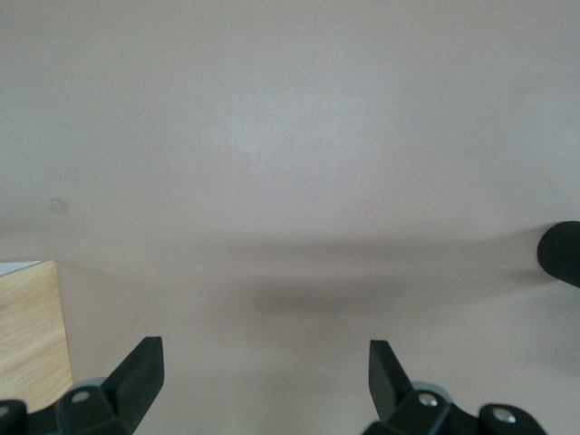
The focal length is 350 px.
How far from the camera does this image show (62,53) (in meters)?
0.53

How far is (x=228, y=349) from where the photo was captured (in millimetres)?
578

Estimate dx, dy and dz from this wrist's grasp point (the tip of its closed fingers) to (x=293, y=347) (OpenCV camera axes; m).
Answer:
(0.012, 0.152, 0.411)

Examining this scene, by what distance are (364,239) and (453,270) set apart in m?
0.15

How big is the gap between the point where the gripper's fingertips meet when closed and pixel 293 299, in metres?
0.41

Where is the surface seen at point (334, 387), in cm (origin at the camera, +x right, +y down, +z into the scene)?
(7.1, 28.1, 58.2)

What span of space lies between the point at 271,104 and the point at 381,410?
47.1 centimetres

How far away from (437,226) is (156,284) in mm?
457

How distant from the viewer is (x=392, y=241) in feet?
1.80

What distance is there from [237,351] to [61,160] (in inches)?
16.32

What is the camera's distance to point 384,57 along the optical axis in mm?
515

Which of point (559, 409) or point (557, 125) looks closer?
point (557, 125)

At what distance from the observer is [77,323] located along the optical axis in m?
0.58

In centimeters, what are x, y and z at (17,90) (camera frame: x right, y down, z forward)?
(-42.2, -19.8, 53.4)

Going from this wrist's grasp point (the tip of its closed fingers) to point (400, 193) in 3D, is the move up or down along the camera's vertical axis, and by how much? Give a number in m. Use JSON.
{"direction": "up", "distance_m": 0.099}

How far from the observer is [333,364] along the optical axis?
1.894 ft

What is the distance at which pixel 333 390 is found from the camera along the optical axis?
58.3 centimetres

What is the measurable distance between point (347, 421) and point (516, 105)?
0.57 meters

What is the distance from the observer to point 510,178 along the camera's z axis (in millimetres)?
532

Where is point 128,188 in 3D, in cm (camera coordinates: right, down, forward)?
(-25.8, -4.9, 54.9)

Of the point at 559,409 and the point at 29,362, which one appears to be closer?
the point at 29,362

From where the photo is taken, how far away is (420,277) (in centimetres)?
55.5

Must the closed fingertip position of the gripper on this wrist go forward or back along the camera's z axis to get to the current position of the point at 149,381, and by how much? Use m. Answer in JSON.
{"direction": "back", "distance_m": 0.027}

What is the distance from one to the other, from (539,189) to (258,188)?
1.417 ft
